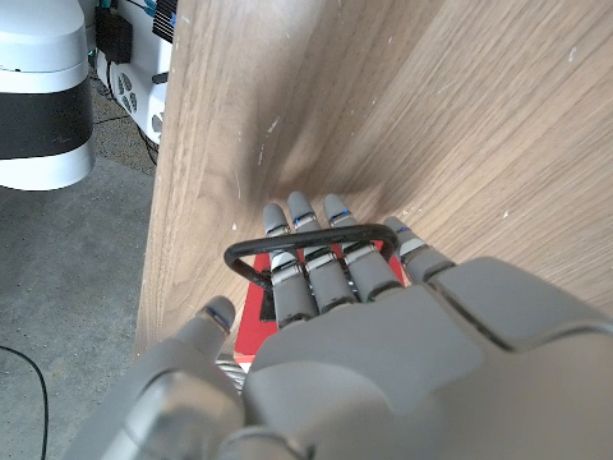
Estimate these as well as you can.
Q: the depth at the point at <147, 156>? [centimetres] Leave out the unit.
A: 116.4
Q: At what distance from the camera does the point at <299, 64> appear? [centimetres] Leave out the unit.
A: 14.7
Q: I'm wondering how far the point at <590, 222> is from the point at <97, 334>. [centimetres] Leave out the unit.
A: 107.9
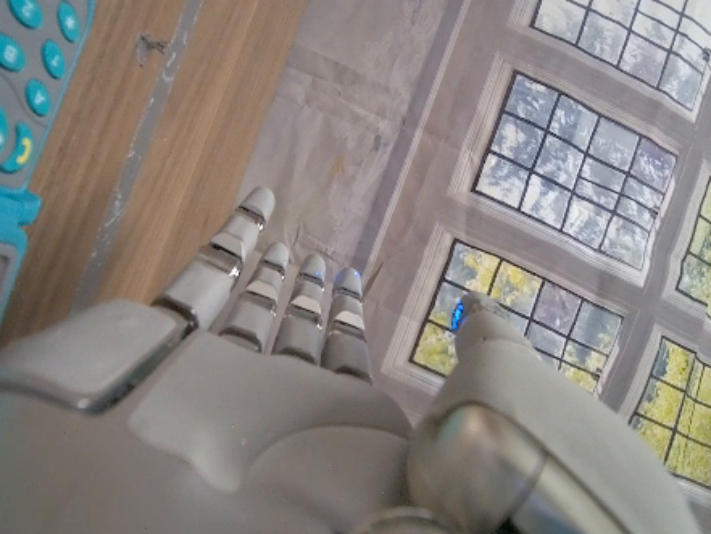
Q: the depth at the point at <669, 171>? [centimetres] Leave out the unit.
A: 58.3
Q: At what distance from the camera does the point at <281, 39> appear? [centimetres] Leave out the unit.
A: 43.6
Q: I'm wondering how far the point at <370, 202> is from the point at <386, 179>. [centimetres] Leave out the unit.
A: 3.7
